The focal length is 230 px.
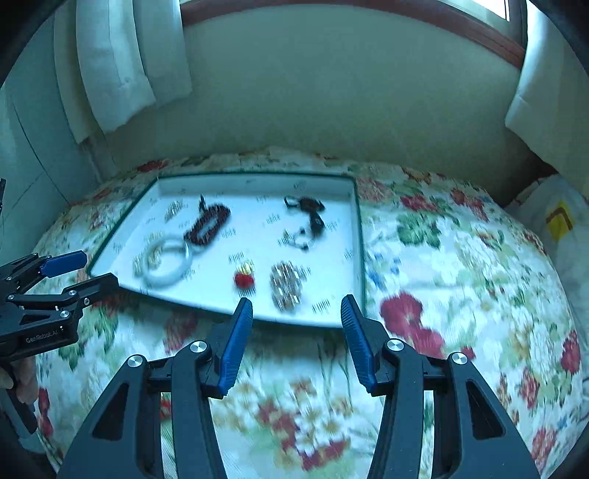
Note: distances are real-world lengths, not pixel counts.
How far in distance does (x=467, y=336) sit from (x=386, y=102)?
465mm

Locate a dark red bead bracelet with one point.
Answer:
(207, 224)

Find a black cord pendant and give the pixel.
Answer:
[313, 213]

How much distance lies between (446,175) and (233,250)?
0.467m

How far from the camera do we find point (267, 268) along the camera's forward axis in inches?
9.33

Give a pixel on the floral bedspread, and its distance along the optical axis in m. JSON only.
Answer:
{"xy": [459, 294], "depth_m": 0.203}

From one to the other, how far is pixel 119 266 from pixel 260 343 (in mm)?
230

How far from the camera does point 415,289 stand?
0.701 feet

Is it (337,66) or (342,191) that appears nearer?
(342,191)

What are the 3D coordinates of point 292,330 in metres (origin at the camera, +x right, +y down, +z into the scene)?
(-0.004, 0.075, 0.192)

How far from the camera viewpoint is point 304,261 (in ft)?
0.795

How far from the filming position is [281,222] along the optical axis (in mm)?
283

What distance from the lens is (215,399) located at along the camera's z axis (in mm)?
148

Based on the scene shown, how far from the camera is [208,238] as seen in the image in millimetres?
260

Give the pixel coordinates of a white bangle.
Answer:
[168,259]

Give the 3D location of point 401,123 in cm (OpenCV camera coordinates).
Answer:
(23.8, -28.0, 42.3)

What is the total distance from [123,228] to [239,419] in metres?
0.298

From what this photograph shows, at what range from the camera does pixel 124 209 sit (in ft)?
1.096

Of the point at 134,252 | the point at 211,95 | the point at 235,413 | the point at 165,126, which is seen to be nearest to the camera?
the point at 235,413

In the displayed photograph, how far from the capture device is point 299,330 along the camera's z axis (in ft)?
0.631

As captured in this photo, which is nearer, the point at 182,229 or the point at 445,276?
the point at 445,276

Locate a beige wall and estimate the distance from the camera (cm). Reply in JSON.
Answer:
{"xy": [331, 103], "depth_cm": 42.1}

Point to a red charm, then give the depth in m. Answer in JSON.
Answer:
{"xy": [244, 276], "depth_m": 0.218}
